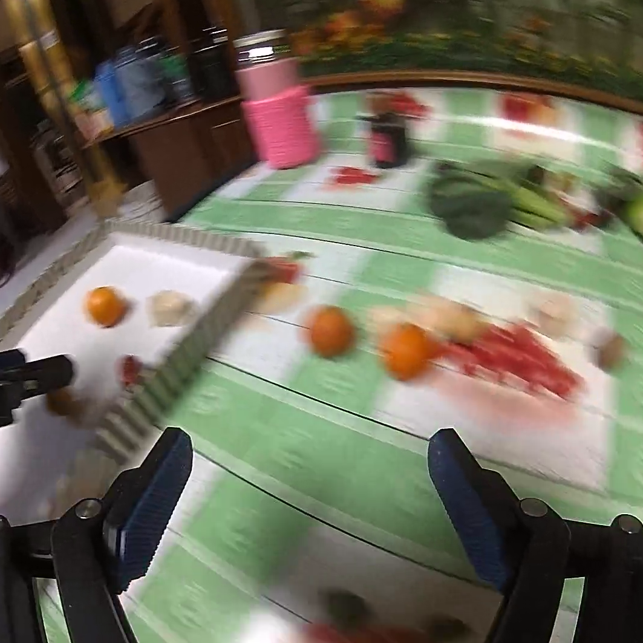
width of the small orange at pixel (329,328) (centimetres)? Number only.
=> 2.7
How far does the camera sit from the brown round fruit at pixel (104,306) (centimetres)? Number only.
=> 27.2
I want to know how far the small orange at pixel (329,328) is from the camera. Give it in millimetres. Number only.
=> 210
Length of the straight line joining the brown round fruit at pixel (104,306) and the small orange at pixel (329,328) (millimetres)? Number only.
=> 190
